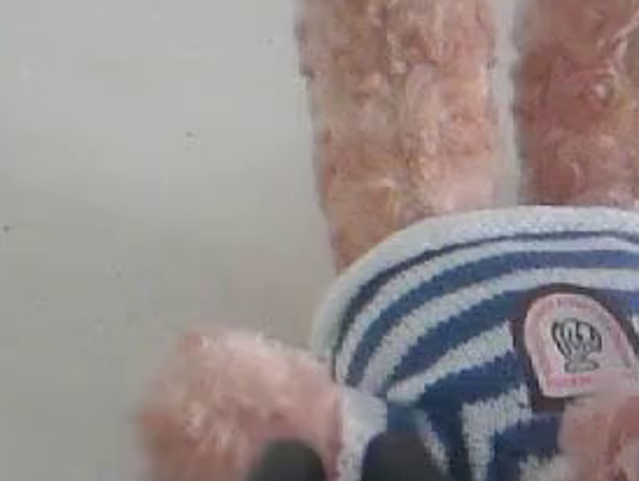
From where the camera stands, is point [598, 120] or point [50, 155] closer?
Point [598, 120], it seems.

From where the camera stands, is point [92, 40] or point [316, 211] closer?
Point [316, 211], it seems.

From where the camera stands, is point [3, 185] or point [406, 251] closer?
Point [406, 251], it seems.

How far does point [402, 279] lie from the point of view of this shot? Measure in meters.
0.308 m, roughly.

